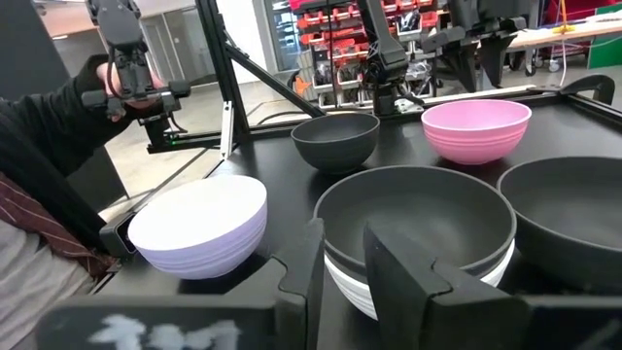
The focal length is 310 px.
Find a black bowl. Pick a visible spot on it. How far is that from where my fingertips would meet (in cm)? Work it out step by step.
Where the fingertips would meet: at (342, 229), depth ≈ 10.9 cm
Black bowl: at (340, 149), depth ≈ 46.5 cm
Forward = object depth − fingertip depth = 46.5 − 10.9 = 35.6 cm
Right of the fingertips ≈ 3.2 cm
Down from the fingertips ≈ -5.9 cm
Distance = √(forward² + right² + down²) = √(35.6² + 3.2² + (-5.9)²) = 36.2 cm
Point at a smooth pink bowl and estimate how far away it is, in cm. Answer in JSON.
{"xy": [459, 139], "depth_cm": 44.3}
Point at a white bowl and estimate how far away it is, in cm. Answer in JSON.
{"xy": [355, 290], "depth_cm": 21.9}
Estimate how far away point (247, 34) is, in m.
4.273
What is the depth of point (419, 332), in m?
0.063
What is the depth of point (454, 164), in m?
0.476
